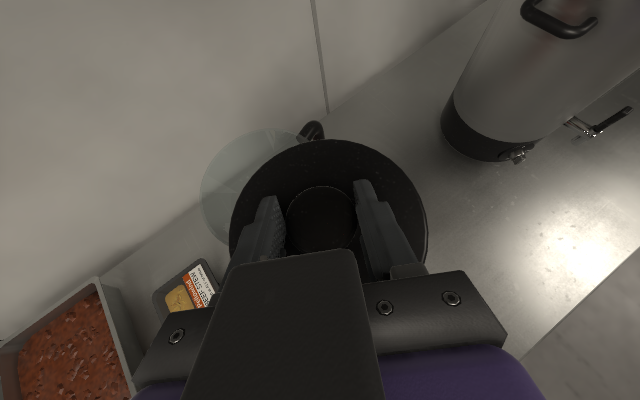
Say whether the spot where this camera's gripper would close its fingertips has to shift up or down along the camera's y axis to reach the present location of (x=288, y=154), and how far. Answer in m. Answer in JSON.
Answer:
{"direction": "up", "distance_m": 0.041}

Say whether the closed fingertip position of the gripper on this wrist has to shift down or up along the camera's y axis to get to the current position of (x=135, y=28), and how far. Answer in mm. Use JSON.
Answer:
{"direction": "up", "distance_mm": 255}

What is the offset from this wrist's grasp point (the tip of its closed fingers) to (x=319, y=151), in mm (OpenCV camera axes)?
(1, -43, 31)

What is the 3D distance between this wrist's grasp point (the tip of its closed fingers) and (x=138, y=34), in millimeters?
414

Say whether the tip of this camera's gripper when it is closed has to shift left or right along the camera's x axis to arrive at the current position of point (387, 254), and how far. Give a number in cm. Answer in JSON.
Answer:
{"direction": "right", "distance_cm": 2.8}

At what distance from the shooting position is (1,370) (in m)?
0.508

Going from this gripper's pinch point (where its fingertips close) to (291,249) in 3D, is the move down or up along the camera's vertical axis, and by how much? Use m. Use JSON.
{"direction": "down", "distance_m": 0.031}

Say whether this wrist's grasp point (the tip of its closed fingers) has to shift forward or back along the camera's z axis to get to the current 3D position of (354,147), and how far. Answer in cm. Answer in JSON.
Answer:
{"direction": "forward", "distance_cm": 2.8}

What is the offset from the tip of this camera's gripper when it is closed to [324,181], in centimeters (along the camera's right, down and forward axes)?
(0.5, -1.8, 2.0)

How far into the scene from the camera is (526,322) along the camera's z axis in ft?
1.532

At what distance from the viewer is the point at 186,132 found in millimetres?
516

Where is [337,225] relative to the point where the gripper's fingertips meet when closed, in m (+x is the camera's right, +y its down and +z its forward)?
(0.013, 0.013, -0.005)

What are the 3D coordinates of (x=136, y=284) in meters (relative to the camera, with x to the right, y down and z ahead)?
(-0.473, 0.218, 0.598)

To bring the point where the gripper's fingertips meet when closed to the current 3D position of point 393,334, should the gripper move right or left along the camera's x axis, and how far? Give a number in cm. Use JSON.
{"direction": "right", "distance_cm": 2.0}

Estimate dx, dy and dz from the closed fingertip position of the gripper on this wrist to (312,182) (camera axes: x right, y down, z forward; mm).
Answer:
(-4, -17, 21)

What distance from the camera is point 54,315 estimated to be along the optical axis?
21.64 inches

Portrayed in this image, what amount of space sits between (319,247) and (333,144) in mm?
87

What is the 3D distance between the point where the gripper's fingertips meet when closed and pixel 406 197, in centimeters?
6.5

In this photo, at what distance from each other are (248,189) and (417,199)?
12.9 centimetres
